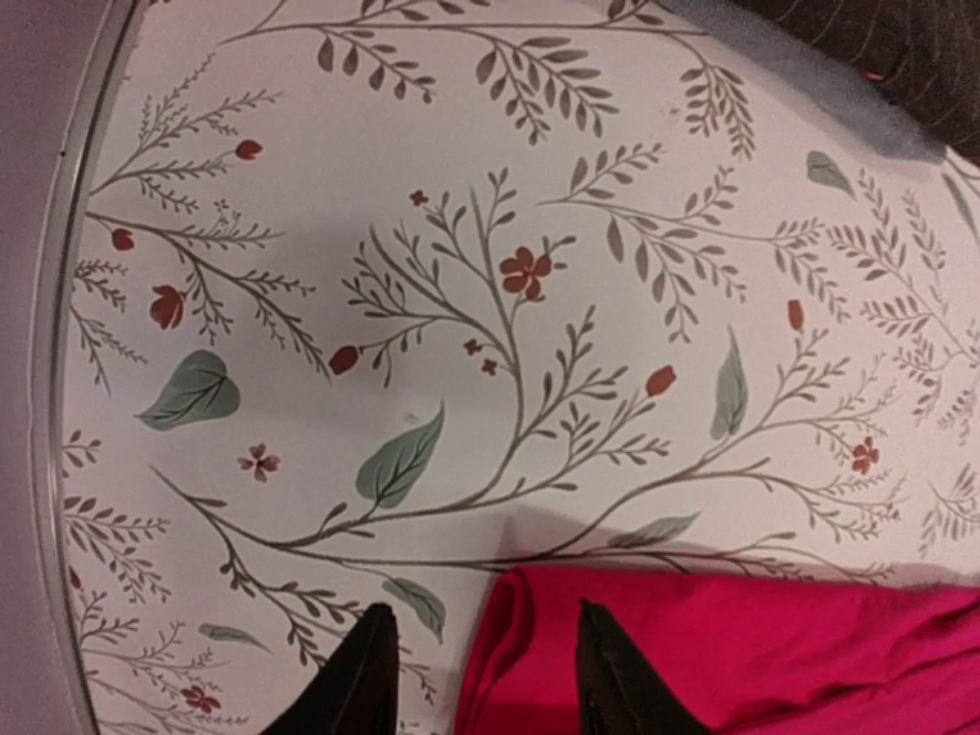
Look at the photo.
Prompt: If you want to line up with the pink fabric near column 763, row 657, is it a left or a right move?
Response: right

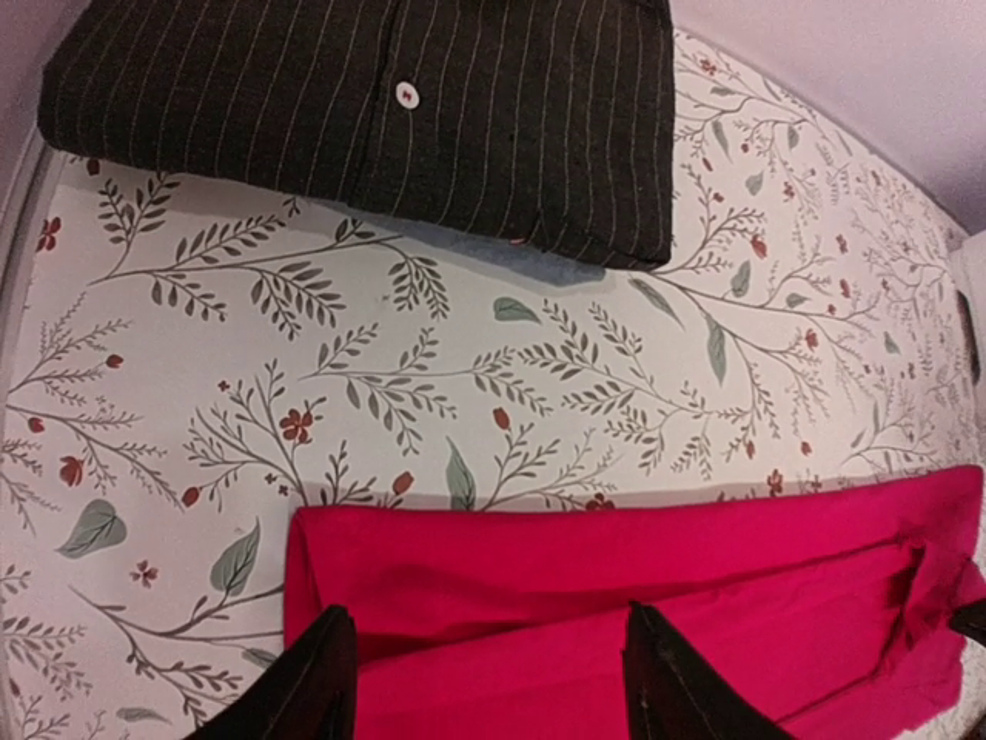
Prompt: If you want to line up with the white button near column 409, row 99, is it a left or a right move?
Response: left

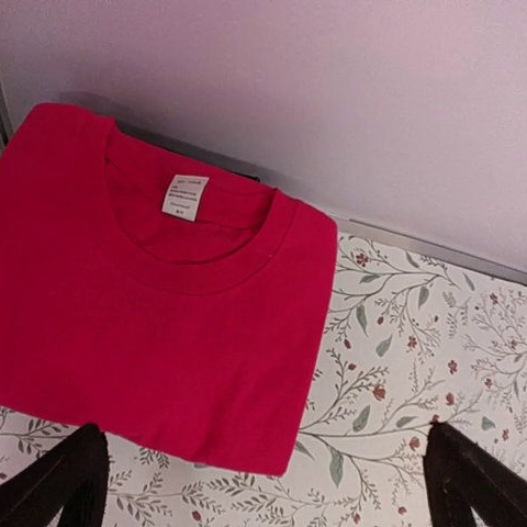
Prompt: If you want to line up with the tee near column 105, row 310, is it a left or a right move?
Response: left

